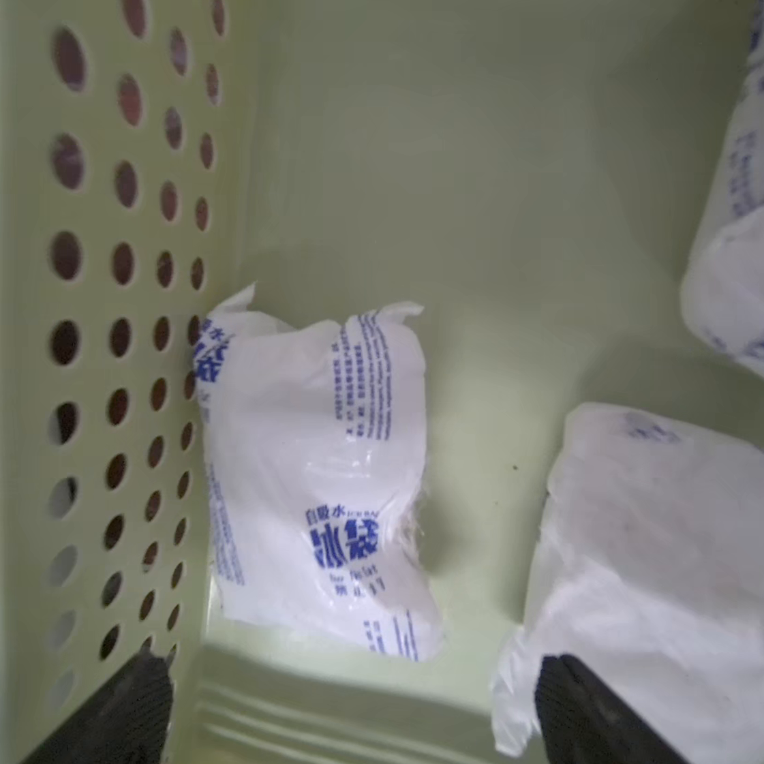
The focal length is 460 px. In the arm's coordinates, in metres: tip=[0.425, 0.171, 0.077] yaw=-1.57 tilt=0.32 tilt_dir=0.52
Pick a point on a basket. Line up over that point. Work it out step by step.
Basket: at (123, 353)
Spot straight below the gripper: (372, 594)
Offset right in the image: about -0.056 m
Offset up in the image: about 0.060 m
Image right, in the arm's axes = (cos(yaw), sin(yaw)) = (cos(-1.57), sin(-1.57)) = (0.001, -1.000)
Image up, in the arm's axes = (-sin(yaw), cos(yaw)) = (1.000, 0.001)
Move = offset right * image right + offset up * image up = -0.056 * (0.001, -1.000) + 0.060 * (1.000, 0.001) = (0.060, 0.056) m
Target = tip + move = (0.425, 0.171) + (0.060, 0.056) = (0.485, 0.227) m
Length of the move = sqrt(0.060^2 + 0.056^2) = 0.082 m
Lined up before the move (within 0.02 m)? 0.082 >= 0.02, so no
